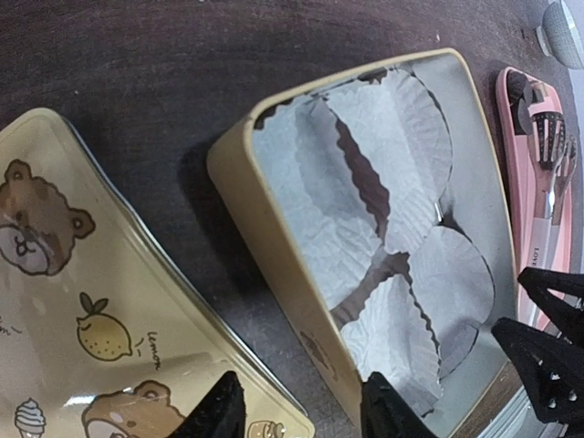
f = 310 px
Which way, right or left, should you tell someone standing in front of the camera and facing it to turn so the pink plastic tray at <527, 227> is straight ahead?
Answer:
left
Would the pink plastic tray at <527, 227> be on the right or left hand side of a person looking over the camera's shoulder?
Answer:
right
